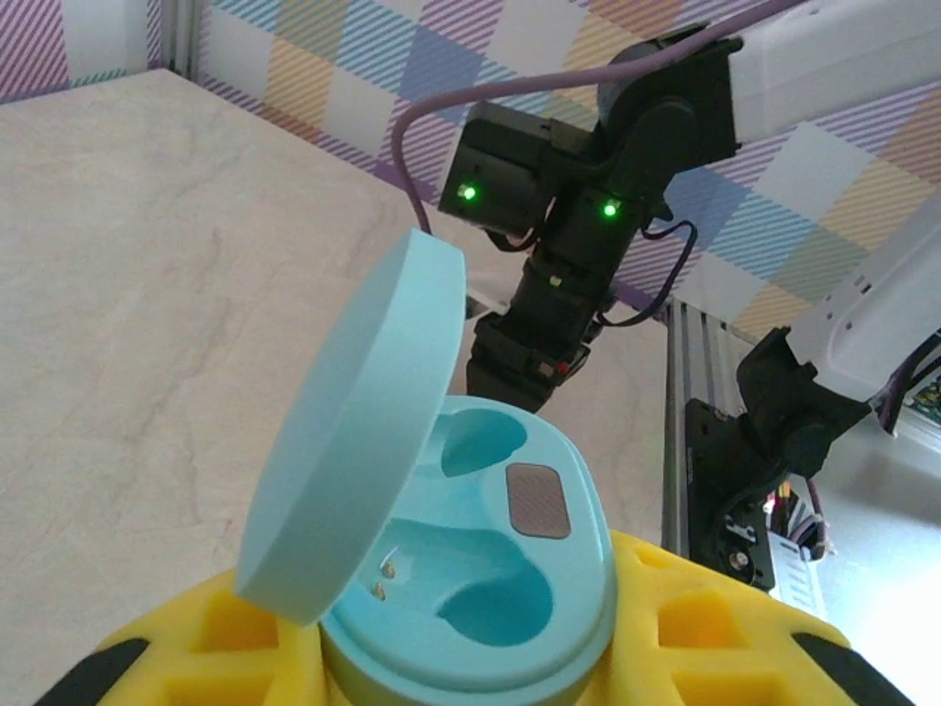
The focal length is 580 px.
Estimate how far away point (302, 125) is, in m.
0.790
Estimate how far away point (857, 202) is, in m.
0.653
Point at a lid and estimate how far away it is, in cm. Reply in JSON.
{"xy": [358, 425], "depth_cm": 5.4}
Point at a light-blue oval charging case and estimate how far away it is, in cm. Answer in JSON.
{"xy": [427, 522], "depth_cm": 7.9}
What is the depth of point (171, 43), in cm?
74.2
